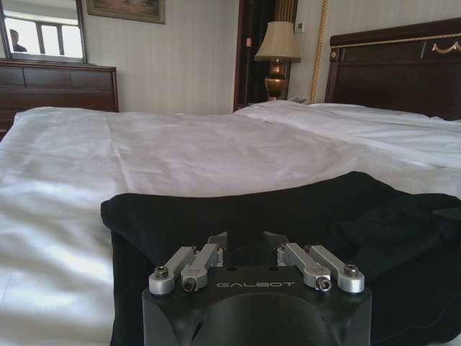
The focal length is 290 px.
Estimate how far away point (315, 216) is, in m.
0.444
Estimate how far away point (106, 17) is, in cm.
299.6
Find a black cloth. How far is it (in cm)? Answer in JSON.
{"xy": [382, 228], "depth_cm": 34.3}
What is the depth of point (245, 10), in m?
3.515
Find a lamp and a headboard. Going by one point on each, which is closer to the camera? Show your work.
Lamp: pixel (279, 48), depth ≈ 247.5 cm
Headboard: pixel (400, 68), depth ≈ 183.4 cm
Comparison: 183.4 < 247.5
Closer: headboard
